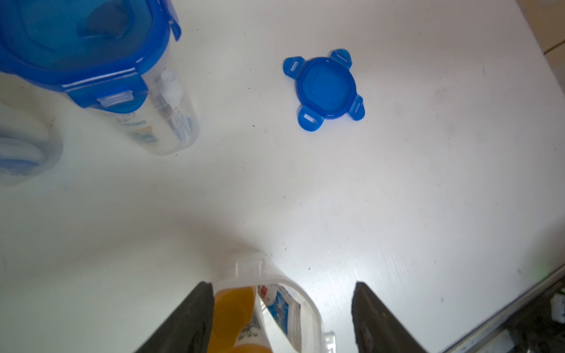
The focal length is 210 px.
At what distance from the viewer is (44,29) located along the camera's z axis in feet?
0.345

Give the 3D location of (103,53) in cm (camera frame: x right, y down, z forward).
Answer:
(-9.0, -5.8, 10.4)

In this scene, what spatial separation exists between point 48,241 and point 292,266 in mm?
246

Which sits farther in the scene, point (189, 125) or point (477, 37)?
point (477, 37)

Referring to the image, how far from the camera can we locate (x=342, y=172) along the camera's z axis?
275mm

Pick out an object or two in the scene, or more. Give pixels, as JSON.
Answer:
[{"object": "white toothpaste tube", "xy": [282, 309]}]

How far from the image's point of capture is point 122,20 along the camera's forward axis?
0.370 feet

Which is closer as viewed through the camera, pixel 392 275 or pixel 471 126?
pixel 392 275

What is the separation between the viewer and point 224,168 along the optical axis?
0.246m

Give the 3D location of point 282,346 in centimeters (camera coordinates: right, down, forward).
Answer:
(0.0, 17.2, 22.6)

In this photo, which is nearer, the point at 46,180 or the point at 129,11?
the point at 129,11

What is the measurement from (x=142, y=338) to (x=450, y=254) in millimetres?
377

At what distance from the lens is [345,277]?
252 mm

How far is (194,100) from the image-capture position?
0.830 feet

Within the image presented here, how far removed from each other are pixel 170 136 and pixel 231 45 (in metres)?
0.154

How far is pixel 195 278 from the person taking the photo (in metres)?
0.221

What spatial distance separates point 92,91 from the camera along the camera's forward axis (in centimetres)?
10.3

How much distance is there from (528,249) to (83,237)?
57.6 centimetres
